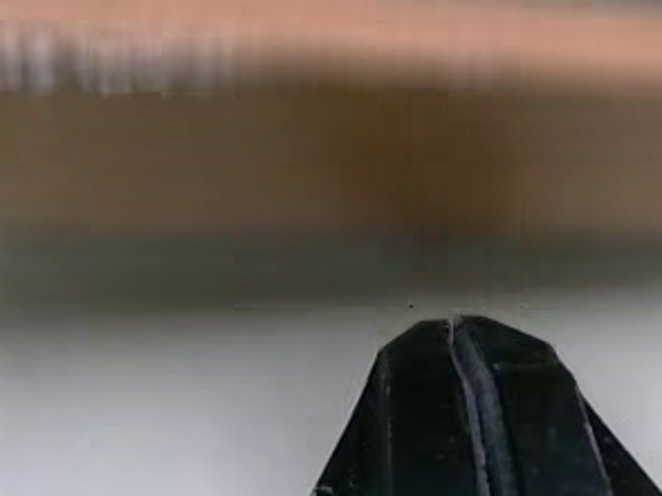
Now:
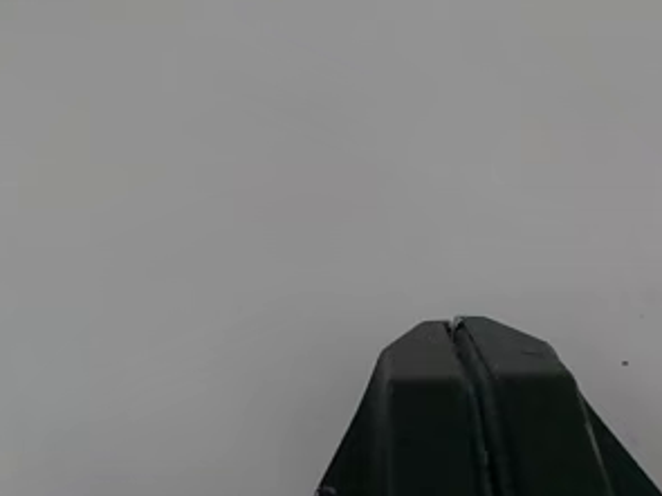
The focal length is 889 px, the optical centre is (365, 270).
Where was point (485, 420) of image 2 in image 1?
on the gripper
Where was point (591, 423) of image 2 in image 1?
on the gripper
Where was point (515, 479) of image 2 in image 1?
on the gripper
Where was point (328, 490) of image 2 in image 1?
on the gripper
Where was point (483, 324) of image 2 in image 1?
on the gripper
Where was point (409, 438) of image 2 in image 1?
on the gripper
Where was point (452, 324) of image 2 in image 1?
on the gripper
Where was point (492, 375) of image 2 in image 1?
on the gripper
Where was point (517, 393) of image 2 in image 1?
on the gripper
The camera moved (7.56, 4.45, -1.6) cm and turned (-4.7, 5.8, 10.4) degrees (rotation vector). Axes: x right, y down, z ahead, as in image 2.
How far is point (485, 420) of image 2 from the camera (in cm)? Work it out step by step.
In image 1: it moves with the camera, so can't triangulate
Depth ≈ 7.0 cm
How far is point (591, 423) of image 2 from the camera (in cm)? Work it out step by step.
In image 1: it moves with the camera, so can't triangulate
Depth ≈ 7.1 cm
